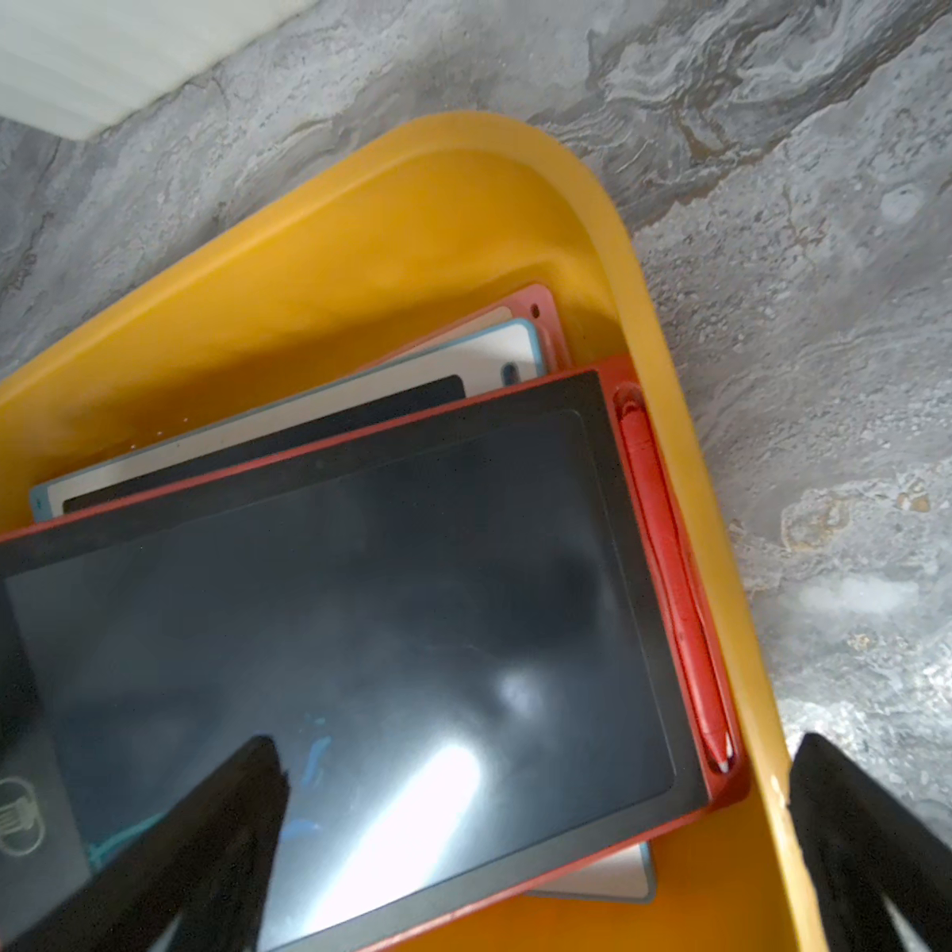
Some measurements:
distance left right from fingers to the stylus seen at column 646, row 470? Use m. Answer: right 0.029 meters
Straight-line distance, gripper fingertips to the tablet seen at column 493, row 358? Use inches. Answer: 4.8 inches
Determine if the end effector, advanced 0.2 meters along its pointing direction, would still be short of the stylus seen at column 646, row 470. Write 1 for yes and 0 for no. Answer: 0
